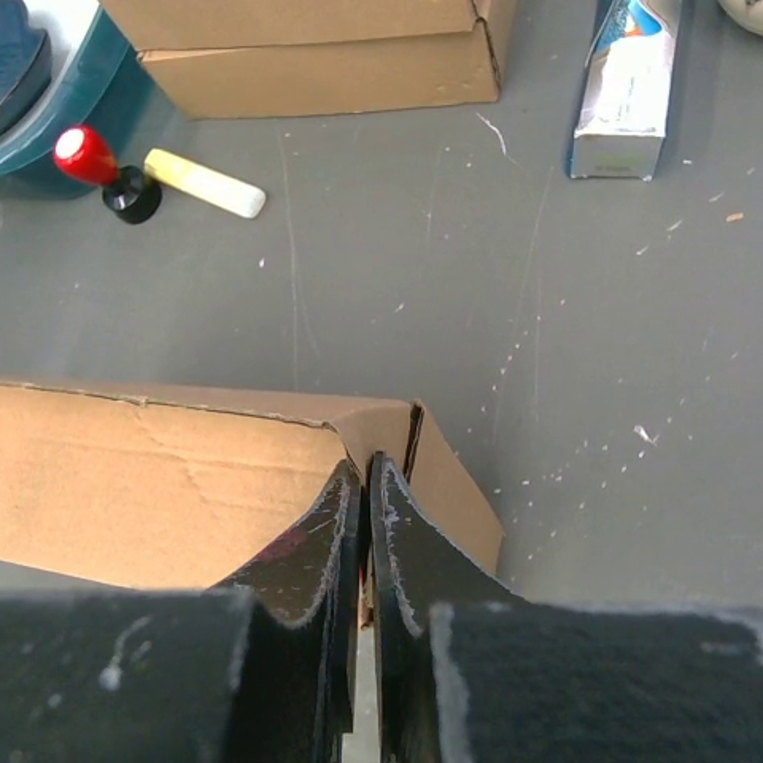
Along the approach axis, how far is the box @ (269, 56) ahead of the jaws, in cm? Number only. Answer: 36.0
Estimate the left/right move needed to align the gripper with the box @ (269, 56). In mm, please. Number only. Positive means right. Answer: -73
